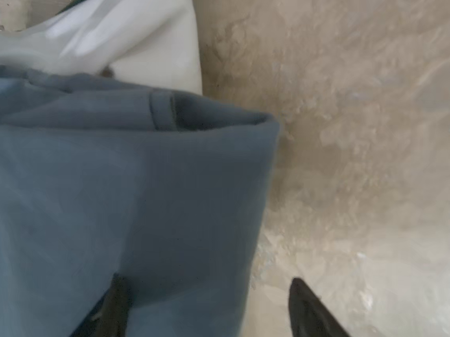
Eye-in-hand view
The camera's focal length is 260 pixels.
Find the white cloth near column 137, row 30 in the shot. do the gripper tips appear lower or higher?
lower
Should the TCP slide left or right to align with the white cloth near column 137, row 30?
left
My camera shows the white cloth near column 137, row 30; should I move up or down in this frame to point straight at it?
up
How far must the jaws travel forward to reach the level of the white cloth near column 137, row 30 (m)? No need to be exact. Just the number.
0.06
